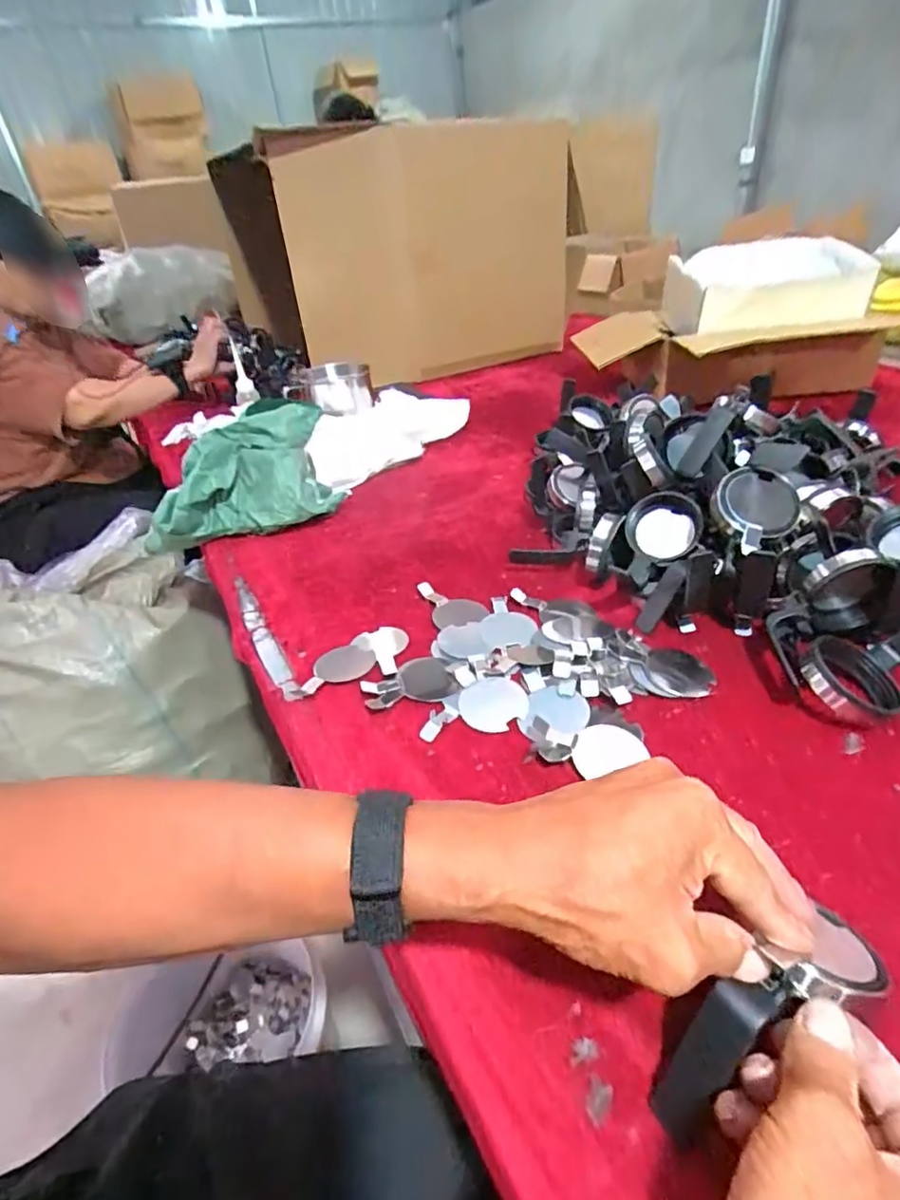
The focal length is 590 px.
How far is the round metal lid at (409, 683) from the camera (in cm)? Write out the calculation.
Opposite edges: (361, 691), (453, 676)
Actual size ≈ 8.2 cm
Size in the image = √((453 − 361)² + (691 − 676)²) = 93 px
Depth = focal length × actual size / size in the image = 590 × 8.2 / 93 = 52.0 cm
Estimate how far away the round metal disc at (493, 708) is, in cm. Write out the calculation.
Opposite edges: (457, 705), (529, 705)
Actual size ≈ 5.9 cm
Size in the image = 529 − 457 = 72 px
Depth = focal length × actual size / size in the image = 590 × 5.9 / 72 = 48.3 cm
